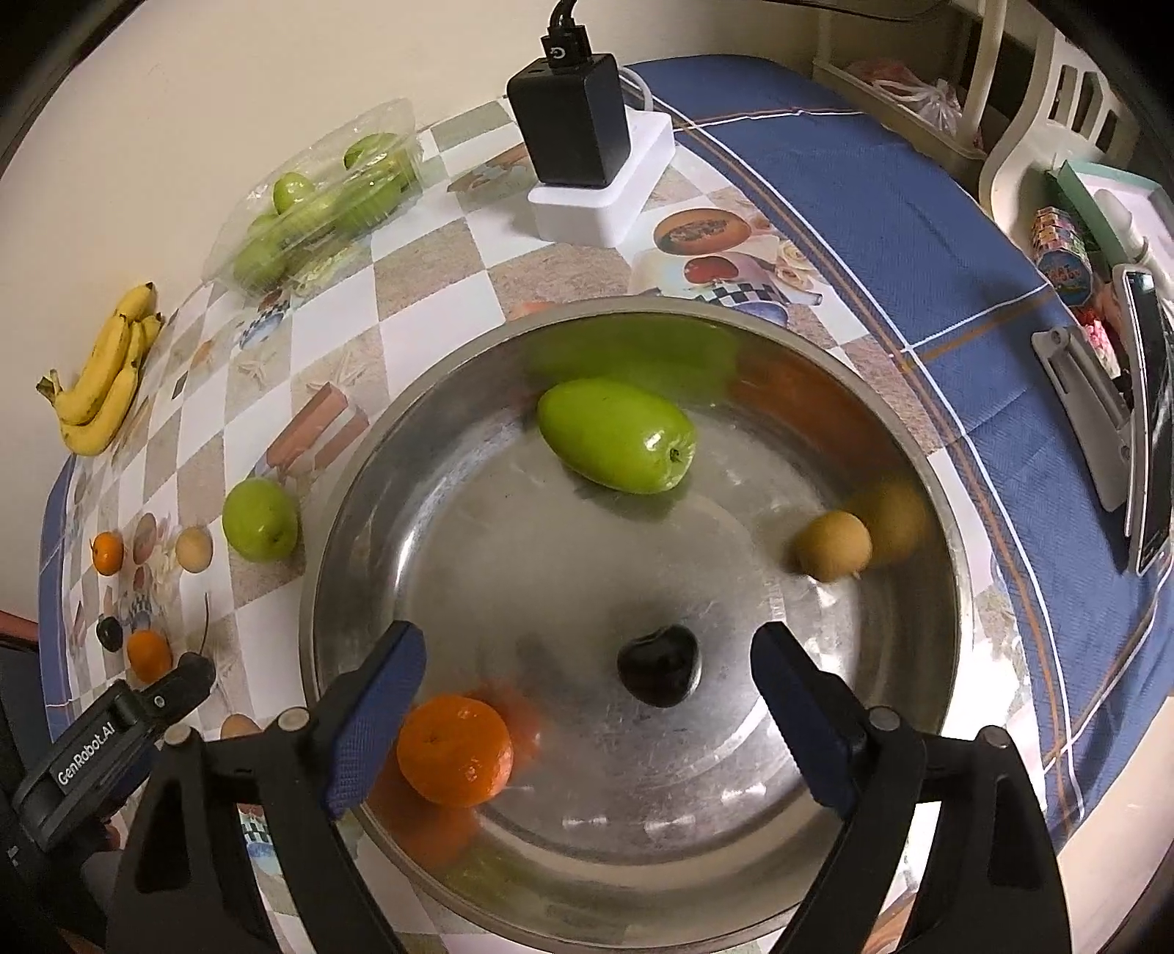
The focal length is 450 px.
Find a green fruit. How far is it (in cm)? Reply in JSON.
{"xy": [613, 432], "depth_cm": 14.2}
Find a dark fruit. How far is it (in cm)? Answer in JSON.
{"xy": [658, 667], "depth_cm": 13.0}
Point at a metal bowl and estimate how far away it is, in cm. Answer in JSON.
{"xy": [637, 826], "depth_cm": 13.4}
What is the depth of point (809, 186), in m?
0.199
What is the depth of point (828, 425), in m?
0.143
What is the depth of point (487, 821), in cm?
13.8
